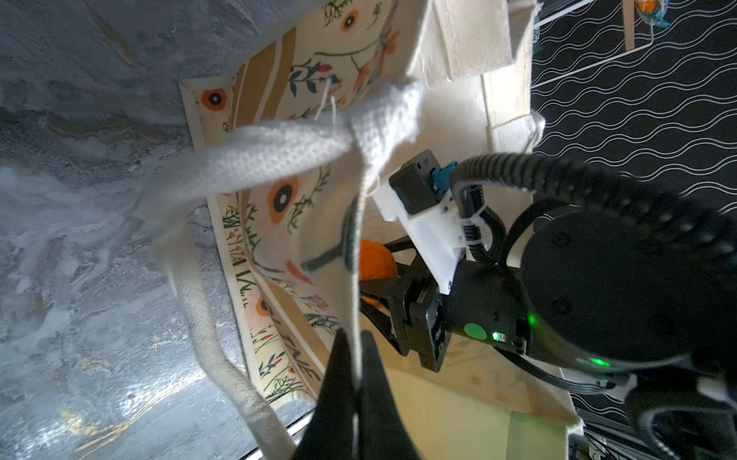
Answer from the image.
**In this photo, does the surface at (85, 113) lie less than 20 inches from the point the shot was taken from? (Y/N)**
Y

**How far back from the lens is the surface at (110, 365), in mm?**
222 millimeters

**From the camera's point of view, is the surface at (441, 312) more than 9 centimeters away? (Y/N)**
Y

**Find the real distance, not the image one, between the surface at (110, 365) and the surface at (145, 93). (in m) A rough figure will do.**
0.24 meters

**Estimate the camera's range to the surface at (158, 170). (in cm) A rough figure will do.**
26 centimeters

